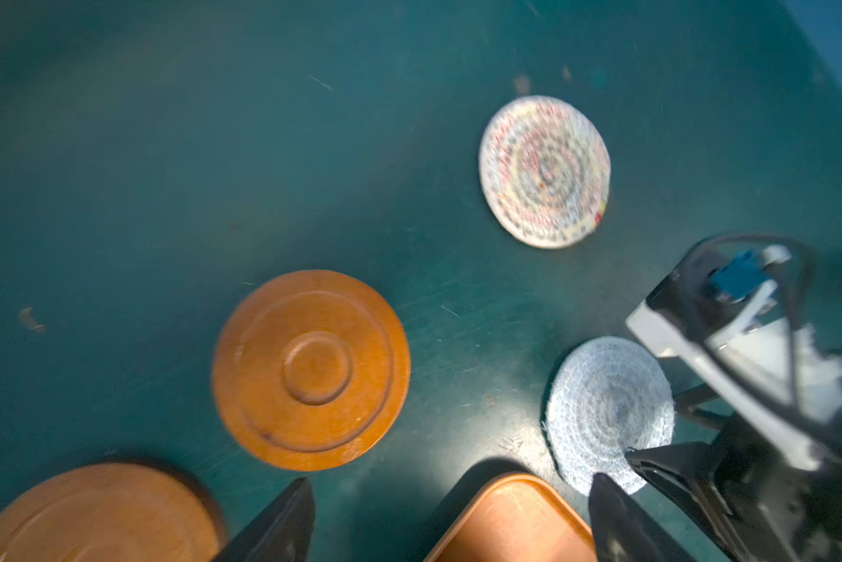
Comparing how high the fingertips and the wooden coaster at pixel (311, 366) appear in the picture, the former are lower.
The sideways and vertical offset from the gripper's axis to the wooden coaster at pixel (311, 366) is 8 centimeters left and 3 centimeters down.
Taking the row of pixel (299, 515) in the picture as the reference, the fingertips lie above it.
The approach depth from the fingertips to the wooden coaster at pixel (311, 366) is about 9 centimeters.
